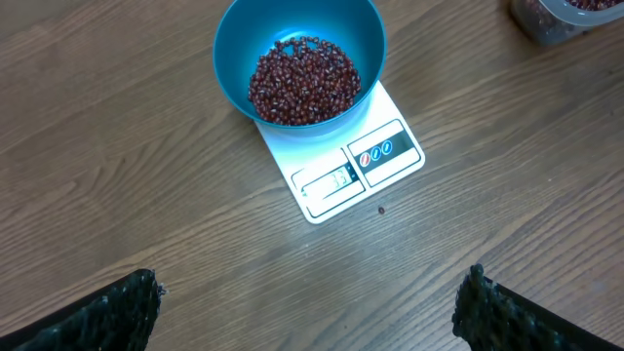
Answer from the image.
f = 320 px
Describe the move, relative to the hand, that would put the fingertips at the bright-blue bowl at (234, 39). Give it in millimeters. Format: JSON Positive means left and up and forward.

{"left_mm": 84, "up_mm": 55, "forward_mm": 294}

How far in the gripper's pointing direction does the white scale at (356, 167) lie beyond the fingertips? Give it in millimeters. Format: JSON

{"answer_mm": 258}

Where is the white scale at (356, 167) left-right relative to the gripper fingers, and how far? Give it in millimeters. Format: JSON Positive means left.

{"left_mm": -49}

